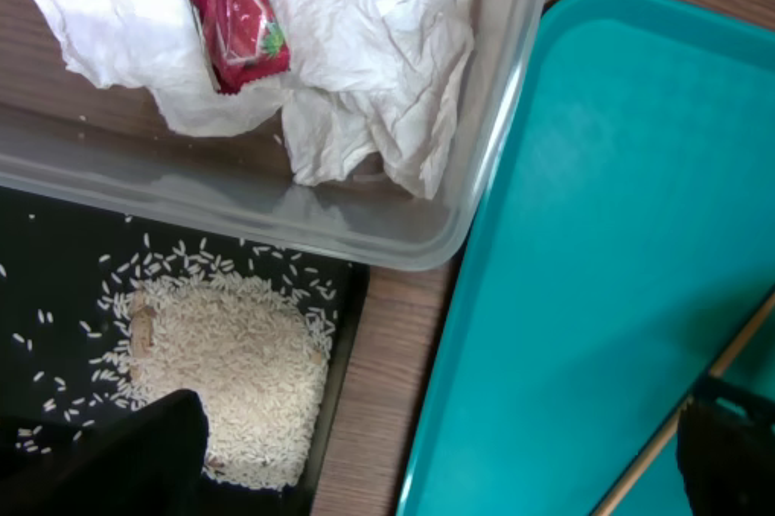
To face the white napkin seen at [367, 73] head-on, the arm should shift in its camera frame up.
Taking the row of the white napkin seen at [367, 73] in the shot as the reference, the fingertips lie below it.
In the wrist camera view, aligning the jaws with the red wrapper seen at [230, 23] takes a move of 9.2 centimetres left and 6.4 centimetres up.
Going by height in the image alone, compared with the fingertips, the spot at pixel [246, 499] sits lower.
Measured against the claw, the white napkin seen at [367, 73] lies left.
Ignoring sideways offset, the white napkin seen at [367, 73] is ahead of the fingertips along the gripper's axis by 16.7 centimetres.
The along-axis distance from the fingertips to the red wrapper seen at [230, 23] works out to 16.2 centimetres.
